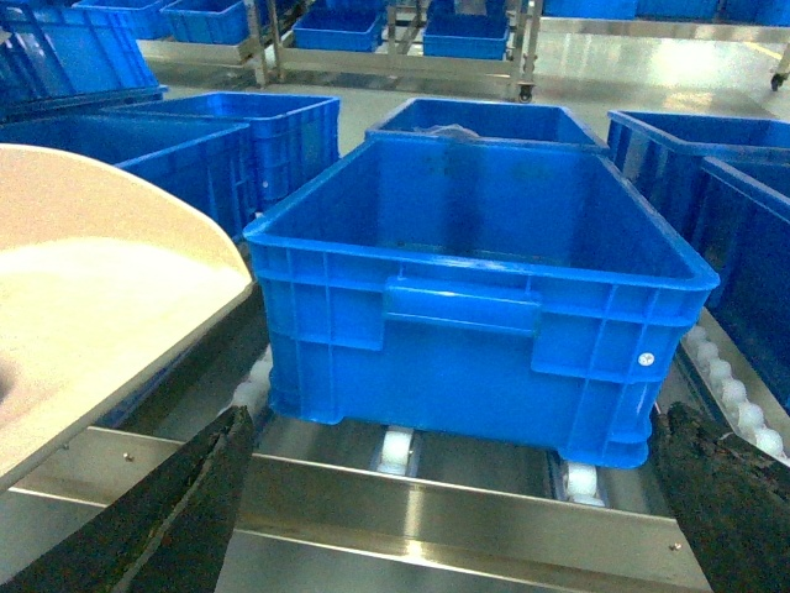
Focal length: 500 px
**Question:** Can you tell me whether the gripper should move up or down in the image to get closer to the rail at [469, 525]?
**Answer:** down

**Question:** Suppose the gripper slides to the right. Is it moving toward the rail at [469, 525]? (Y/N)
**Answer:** Y

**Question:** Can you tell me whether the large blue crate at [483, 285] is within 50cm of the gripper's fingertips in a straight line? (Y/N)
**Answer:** Y

